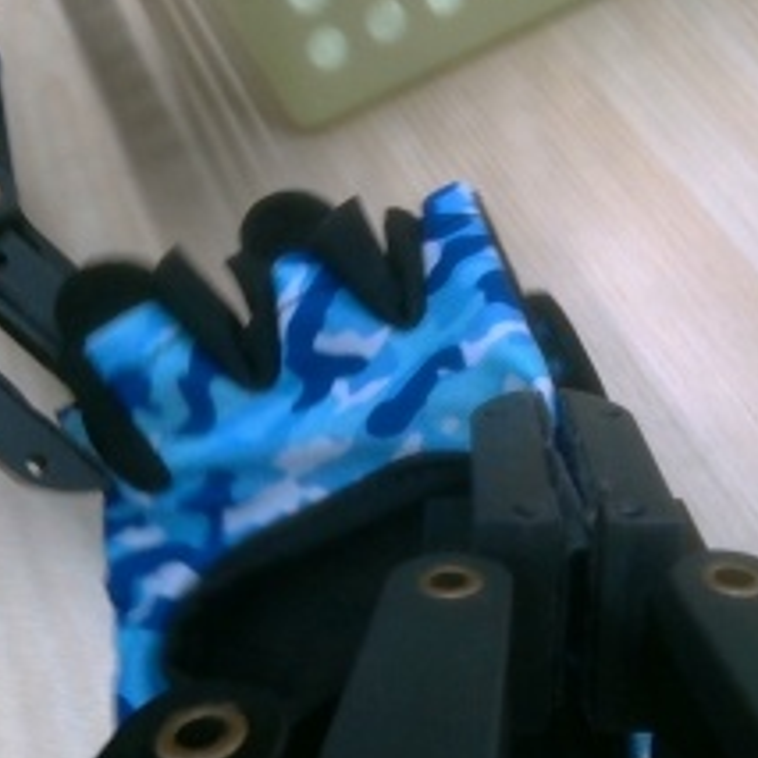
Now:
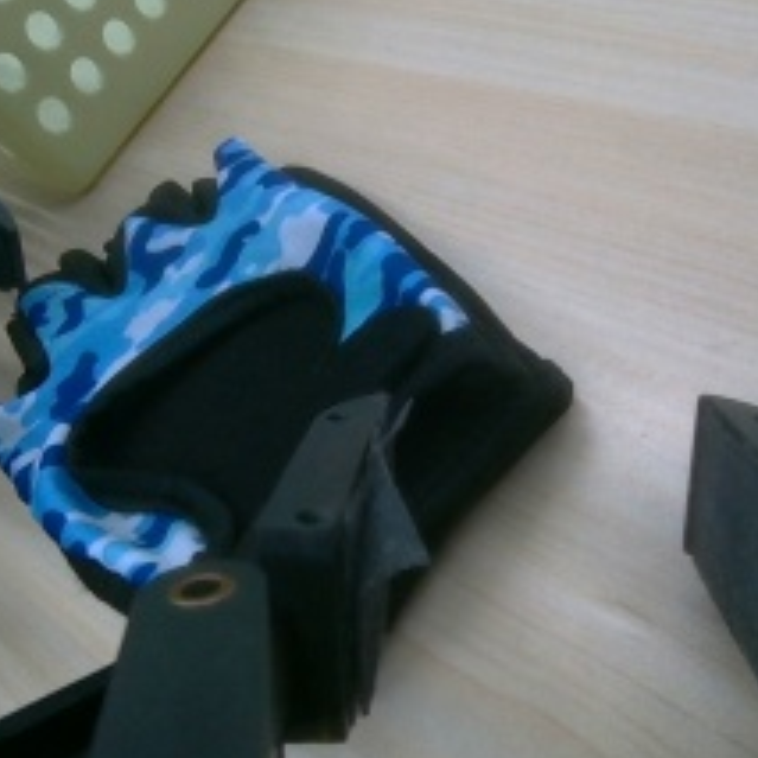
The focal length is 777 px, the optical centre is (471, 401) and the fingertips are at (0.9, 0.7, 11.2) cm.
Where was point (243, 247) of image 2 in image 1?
[436, 383]
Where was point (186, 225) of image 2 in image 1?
[377, 322]
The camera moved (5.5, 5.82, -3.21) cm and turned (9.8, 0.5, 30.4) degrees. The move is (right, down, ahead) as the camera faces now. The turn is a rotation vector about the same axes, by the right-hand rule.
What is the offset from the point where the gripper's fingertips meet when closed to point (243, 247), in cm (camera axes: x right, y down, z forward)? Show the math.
Match in image 1: (436, 383)
Lens distortion: small
With the camera's turn undone = (436, 383) rotated by (-9.8, -0.5, -30.4) degrees = (459, 533)
Shift in y = 533 - 247 = 286 px
Pixels from centre = 533 - 401 = 132 px
Depth = (focal length * move down - pixels from centre * move ahead) / shift = (777 * 5.82 - 132 * (-3.21)) / 286 = (4522.14 - (-423.72)) / 286 = 4945.86 / 286 = 17.3 cm
Right of the camera = (x - centre x) * depth / focal length = (243 - 471) * 17.3 / 777 = -5.1 cm
Down from the camera = (y - centre y) * depth / focal length = (247 - 401) * 17.3 / 777 = -3.4 cm
From the fingertips = (right, down, depth) - fingertips = (-5.1, -3.4, 17.3) - (0.9, 0.7, 11.2) = (-6.0, -4.1, 6.1) cm
Between the fingers? no
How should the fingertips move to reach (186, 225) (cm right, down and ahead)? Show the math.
Match in image 1: (377, 322)
Lens distortion: small
With the camera's turn undone = (377, 322) rotated by (-9.8, -0.5, -30.4) degrees = (378, 510)
Shift in y = 510 - 225 = 285 px
Pixels from centre = 510 - 401 = 109 px
Depth = (focal length * move down - pixels from centre * move ahead) / shift = (777 * 5.82 - 109 * (-3.21)) / 285 = (4522.14 - (-349.89)) / 285 = 4872.03 / 285 = 17.1 cm
Right of the camera = (x - centre x) * depth / focal length = (186 - 471) * 17.1 / 777 = -6.3 cm
Down from the camera = (y - centre y) * depth / focal length = (225 - 401) * 17.1 / 777 = -3.9 cm
From the fingertips = (right, down, depth) - fingertips = (-6.3, -3.9, 17.1) - (0.9, 0.7, 11.2) = (-7.2, -4.6, 5.9) cm
Between the fingers? no
